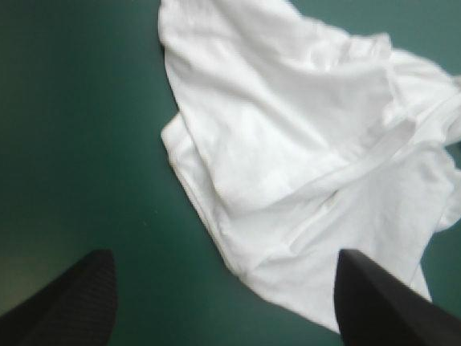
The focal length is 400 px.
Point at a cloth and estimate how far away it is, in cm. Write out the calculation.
Location: (307, 134)
Edge pixels: (256, 291), (341, 29)
Span in pixels = √((341 - 256)² + (291 - 29)²) = 275 px
Actual span ≈ 24.8 cm
Distance = focal length × actual span / span in pixels = 400 × 24.8 / 275 = 36.1 cm
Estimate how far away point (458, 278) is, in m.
0.340
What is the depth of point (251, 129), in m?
0.328
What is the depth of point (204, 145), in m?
0.316
